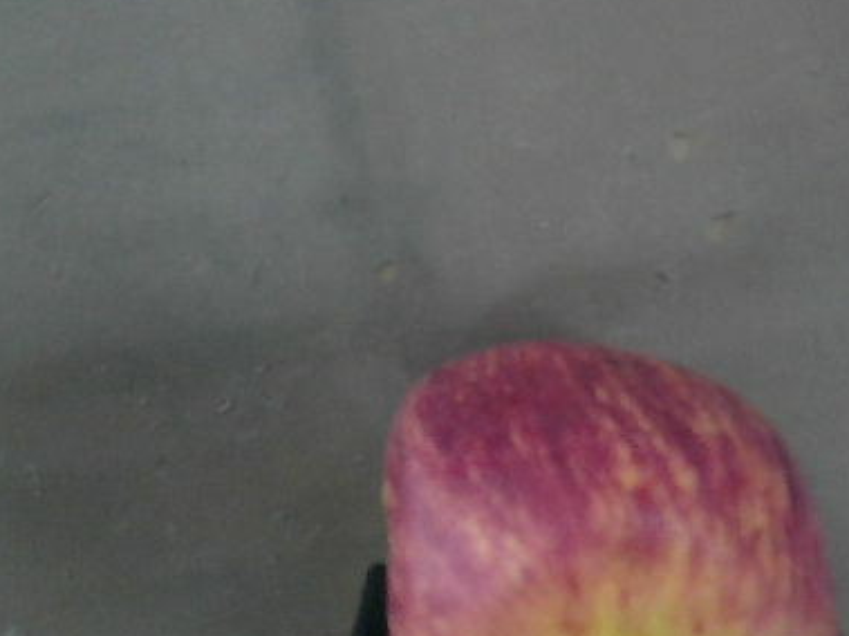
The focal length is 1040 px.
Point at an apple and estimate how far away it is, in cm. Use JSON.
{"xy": [614, 630], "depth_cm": 10.6}
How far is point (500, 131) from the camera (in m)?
0.160
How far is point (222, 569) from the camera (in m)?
0.170
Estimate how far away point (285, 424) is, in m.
0.166
